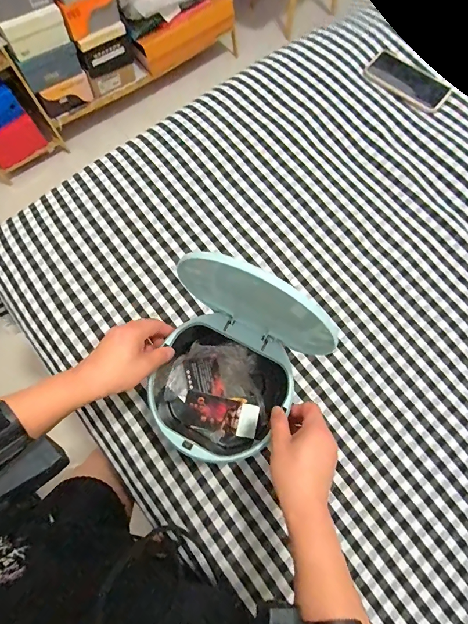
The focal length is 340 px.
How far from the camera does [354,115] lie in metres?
0.665

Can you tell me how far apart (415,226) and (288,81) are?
386mm

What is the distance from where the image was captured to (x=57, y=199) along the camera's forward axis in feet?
2.032

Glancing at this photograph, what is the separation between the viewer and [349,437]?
51.2cm

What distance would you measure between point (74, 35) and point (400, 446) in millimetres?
1634

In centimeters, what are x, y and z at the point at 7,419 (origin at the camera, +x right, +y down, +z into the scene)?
(-20.9, 9.9, 31.5)

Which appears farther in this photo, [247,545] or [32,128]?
[32,128]

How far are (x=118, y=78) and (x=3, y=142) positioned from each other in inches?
21.24

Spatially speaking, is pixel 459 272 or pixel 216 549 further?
pixel 459 272

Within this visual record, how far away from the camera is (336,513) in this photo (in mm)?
487

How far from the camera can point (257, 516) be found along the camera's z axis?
0.481 m

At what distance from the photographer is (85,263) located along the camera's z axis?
57.6 cm

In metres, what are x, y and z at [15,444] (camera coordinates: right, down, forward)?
(-0.203, 0.123, 0.318)

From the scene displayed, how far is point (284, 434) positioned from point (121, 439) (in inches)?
10.44

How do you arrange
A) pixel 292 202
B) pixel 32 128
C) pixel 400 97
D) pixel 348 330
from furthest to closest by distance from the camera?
pixel 32 128 > pixel 400 97 > pixel 292 202 > pixel 348 330

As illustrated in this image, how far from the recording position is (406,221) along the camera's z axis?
0.606 m

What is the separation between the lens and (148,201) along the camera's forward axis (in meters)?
0.598

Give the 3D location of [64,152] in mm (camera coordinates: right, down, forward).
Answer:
(-762, -718, 1541)

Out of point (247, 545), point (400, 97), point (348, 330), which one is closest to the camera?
point (247, 545)

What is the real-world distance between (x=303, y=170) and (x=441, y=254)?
0.284m

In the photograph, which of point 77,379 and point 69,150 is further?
point 69,150

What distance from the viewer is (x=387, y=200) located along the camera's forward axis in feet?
2.042

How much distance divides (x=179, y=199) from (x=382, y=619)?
690 millimetres
